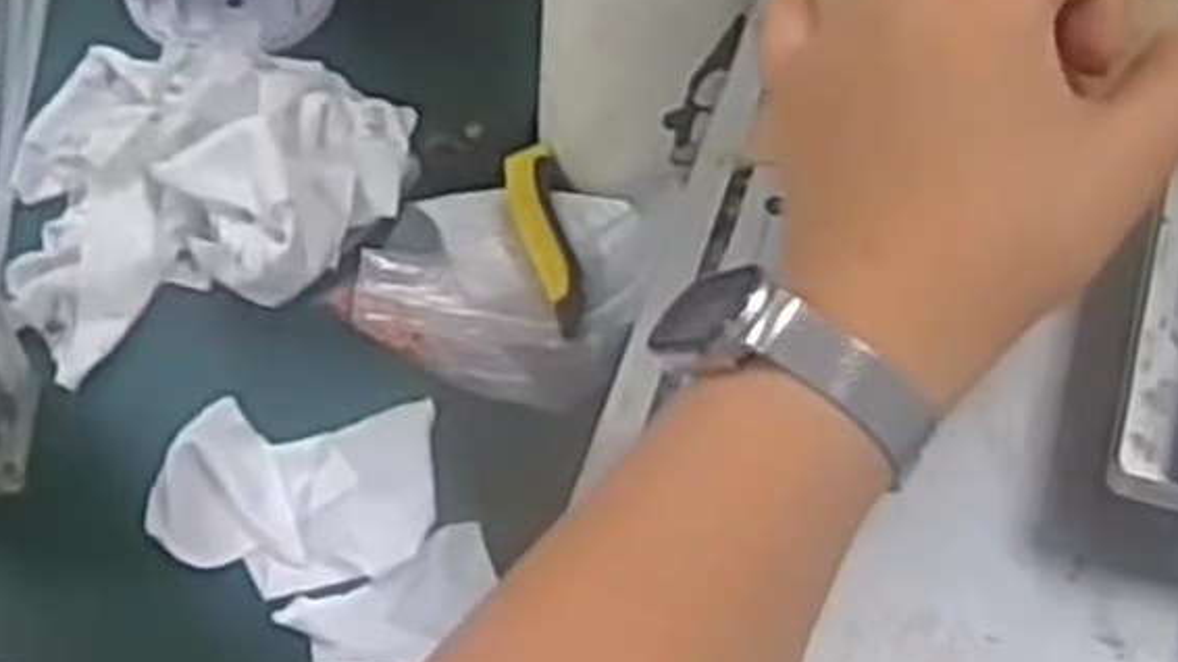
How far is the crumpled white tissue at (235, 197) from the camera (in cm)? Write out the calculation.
Opposite edges: (12, 174), (413, 171)
Physical span ≈ 15.7 cm
Span in the image = √((413 - 12)² + (174 - 171)²) = 401 px
Focal length ≈ 1540 px
Distance = focal length · physical span / span in the image = 1540 · 15.7 / 401 = 60.3 cm
